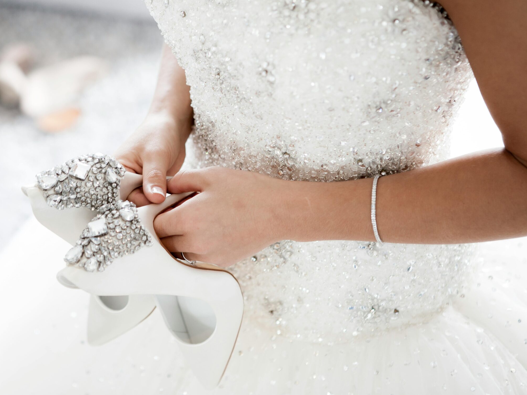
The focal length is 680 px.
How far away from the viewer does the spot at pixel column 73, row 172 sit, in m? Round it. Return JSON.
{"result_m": 0.61}

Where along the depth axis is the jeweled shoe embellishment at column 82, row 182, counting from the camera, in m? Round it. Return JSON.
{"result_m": 0.61}

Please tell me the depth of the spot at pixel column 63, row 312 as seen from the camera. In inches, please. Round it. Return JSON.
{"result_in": 31}

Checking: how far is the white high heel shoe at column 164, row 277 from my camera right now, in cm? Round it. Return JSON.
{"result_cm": 62}

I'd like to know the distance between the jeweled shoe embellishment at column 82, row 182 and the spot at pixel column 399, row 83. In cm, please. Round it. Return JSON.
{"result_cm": 29}

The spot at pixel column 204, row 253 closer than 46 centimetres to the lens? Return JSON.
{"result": false}

